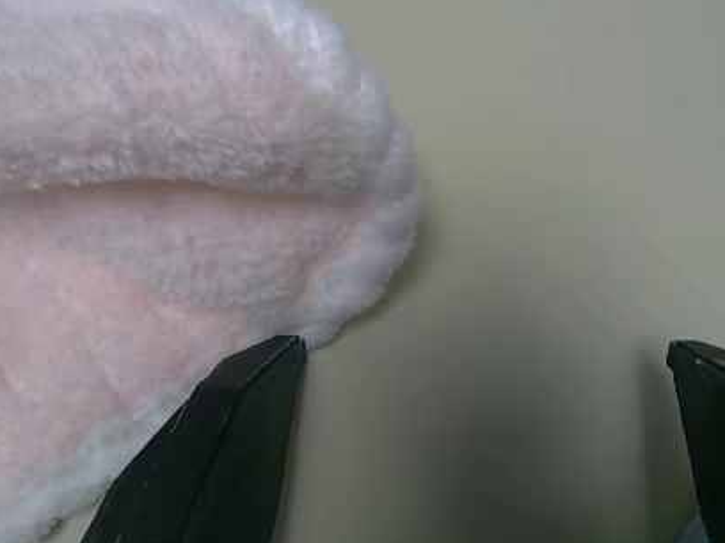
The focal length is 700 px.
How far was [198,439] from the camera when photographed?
0.088 m

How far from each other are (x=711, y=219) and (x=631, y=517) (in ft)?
0.223

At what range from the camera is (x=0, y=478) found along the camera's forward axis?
10.5cm

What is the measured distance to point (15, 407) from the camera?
10.6 cm

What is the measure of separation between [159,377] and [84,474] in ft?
0.061

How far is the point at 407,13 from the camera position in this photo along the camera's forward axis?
0.142 metres

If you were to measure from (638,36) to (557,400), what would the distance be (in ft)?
0.279

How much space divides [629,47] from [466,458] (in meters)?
0.098

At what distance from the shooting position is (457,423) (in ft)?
0.417

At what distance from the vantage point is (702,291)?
0.147m

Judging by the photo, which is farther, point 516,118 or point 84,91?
point 516,118

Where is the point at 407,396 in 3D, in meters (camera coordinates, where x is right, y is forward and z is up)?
(0.008, 0.126, -0.023)

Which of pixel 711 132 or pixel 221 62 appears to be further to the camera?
pixel 711 132

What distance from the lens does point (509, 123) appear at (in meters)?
0.143

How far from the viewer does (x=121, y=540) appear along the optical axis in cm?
7.3

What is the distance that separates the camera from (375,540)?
0.389 feet

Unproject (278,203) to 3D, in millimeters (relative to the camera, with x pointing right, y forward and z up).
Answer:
(-12, 107, 10)

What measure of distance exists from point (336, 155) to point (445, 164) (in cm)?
4.6

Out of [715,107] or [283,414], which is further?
[715,107]

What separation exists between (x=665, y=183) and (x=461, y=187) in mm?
49

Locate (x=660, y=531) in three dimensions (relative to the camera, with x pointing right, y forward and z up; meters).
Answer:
(0.060, 0.133, -0.052)
